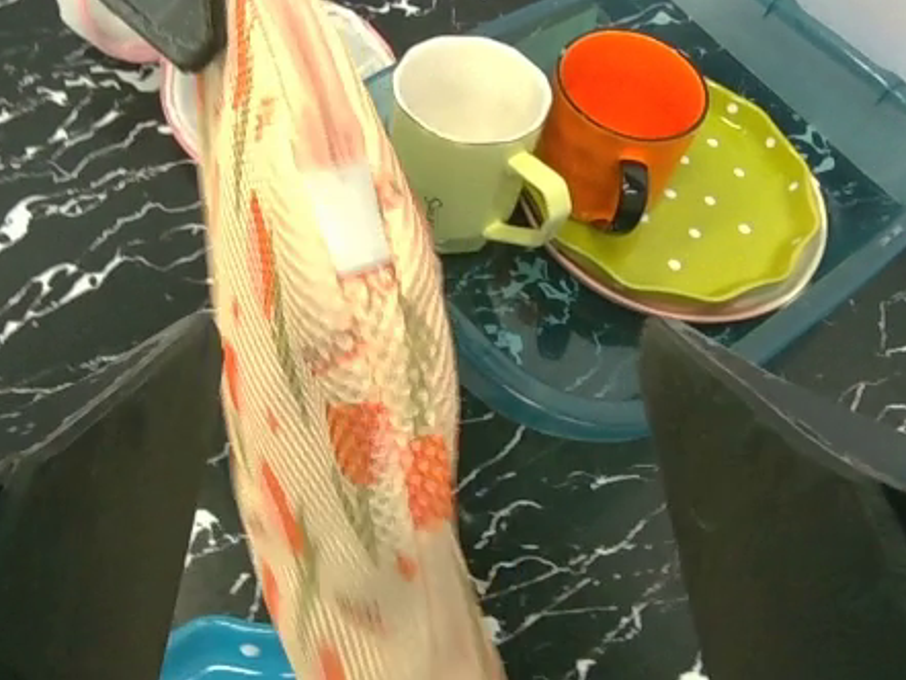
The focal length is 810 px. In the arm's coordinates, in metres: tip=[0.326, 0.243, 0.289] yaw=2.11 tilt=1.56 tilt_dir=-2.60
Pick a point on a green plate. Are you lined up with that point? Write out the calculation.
Green plate: pixel (734, 220)
Where the gripper would land if lowered vertically: (413, 386)
Offset right in the picture ≈ 0.226 m
Offset up in the picture ≈ 0.248 m
Picture right, in the arm's axes = (cos(yaw), sin(yaw)) = (cos(2.11), sin(2.11)) = (-0.513, 0.858)
Picture up, in the arm's axes = (-sin(yaw), cos(yaw)) = (-0.858, -0.513)
Move = offset right × picture right + offset up × picture up = 0.226 × (-0.513, 0.858) + 0.248 × (-0.858, -0.513) = (-0.329, 0.067) m
Goal = tip + move = (0.326, 0.243) + (-0.329, 0.067) = (-0.003, 0.310) m
Distance to move = √((-0.329)² + 0.067²) = 0.336 m
Lined up (within 0.02 m)? 0.336 ≥ 0.02, so no
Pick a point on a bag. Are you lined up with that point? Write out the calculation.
Bag: pixel (328, 298)
Where the gripper would land if lowered vertically: (413, 386)
Offset right in the picture ≈ -0.019 m
Offset up in the picture ≈ 0.014 m
Picture right, in the arm's axes = (cos(yaw), sin(yaw)) = (cos(2.11), sin(2.11)) = (-0.513, 0.858)
Picture up, in the arm's axes = (-sin(yaw), cos(yaw)) = (-0.858, -0.513)
Move = offset right × picture right + offset up × picture up = -0.019 × (-0.513, 0.858) + 0.014 × (-0.858, -0.513) = (-0.002, -0.023) m
Goal = tip + move = (0.326, 0.243) + (-0.002, -0.023) = (0.324, 0.220) m
Distance to move = √((-0.002)² + (-0.023)²) = 0.023 m
Lined up (within 0.02 m)? 0.023 ≥ 0.02, so no
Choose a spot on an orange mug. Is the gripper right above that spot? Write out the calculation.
Orange mug: pixel (628, 109)
Where the gripper would land if lowered vertically: (413, 386)
Offset right in the picture ≈ 0.131 m
Offset up in the picture ≈ 0.256 m
Picture right, in the arm's axes = (cos(yaw), sin(yaw)) = (cos(2.11), sin(2.11)) = (-0.513, 0.858)
Picture up, in the arm's axes = (-sin(yaw), cos(yaw)) = (-0.858, -0.513)
Move = offset right × picture right + offset up × picture up = 0.131 × (-0.513, 0.858) + 0.256 × (-0.858, -0.513) = (-0.287, -0.019) m
Goal = tip + move = (0.326, 0.243) + (-0.287, -0.019) = (0.039, 0.224) m
Distance to move = √((-0.287)² + (-0.019)²) = 0.288 m
Lined up (within 0.02 m)? 0.288 ≥ 0.02, so no
